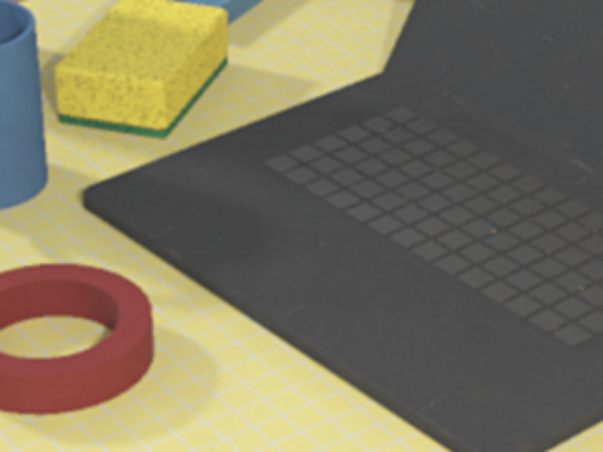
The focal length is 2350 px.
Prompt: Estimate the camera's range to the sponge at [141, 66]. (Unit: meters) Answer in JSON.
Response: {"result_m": 1.47}

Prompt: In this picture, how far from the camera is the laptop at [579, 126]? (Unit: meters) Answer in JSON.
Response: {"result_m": 1.41}

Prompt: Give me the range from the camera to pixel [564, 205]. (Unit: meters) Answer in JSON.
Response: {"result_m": 1.37}

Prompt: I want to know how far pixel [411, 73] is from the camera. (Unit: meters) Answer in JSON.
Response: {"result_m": 1.51}

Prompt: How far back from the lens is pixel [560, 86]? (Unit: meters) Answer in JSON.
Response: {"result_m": 1.42}

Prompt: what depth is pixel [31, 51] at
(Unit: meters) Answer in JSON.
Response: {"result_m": 1.37}

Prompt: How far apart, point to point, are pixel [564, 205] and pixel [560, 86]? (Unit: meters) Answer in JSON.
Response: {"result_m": 0.09}

